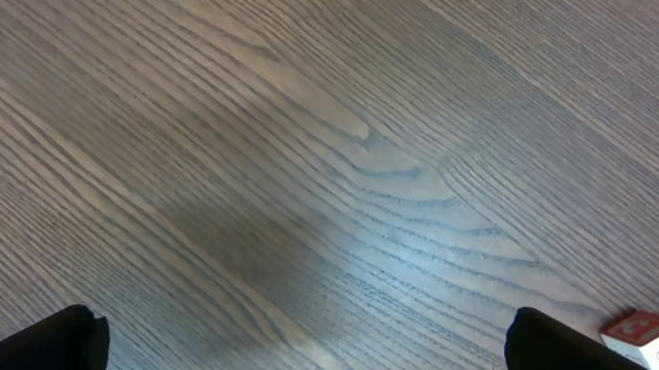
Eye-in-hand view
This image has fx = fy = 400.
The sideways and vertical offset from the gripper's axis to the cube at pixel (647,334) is 200 millimeters to the right and 101 millimeters down.
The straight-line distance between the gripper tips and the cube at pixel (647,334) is 244 millimeters.
